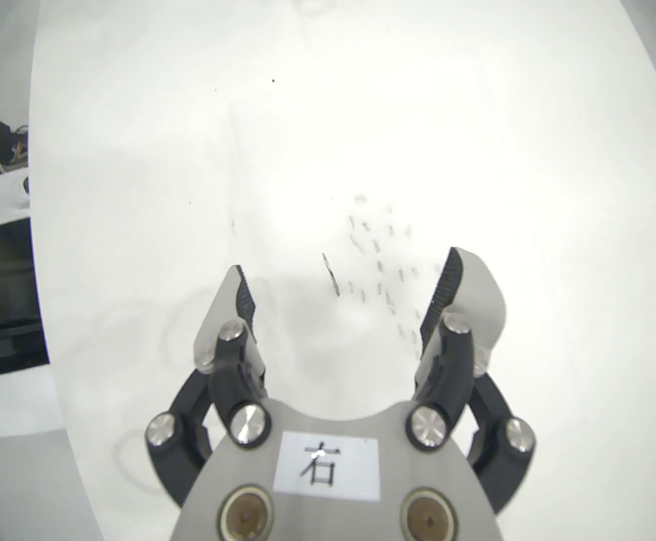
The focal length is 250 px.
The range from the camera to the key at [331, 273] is 0.165 m.
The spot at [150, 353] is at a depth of 0.160 m.
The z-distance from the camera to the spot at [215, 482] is 0.048 m.
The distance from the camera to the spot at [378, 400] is 0.160 m.
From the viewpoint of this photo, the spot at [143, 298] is 0.163 m away.
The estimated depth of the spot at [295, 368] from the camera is 0.161 m.
